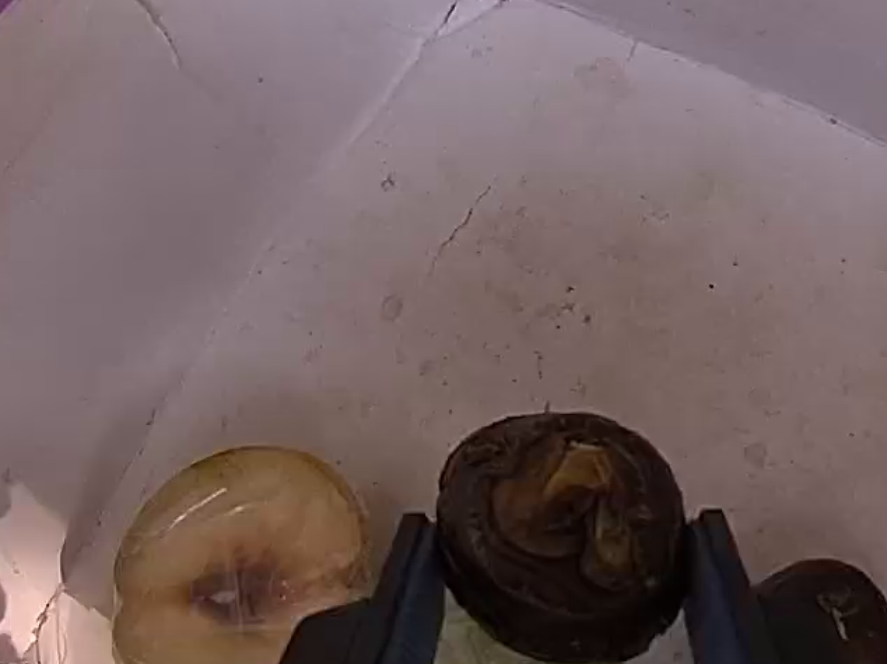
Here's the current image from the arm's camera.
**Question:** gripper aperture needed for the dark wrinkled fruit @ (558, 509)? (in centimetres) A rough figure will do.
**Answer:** 3 centimetres

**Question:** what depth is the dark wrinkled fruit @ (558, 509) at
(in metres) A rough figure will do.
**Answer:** 0.11 metres

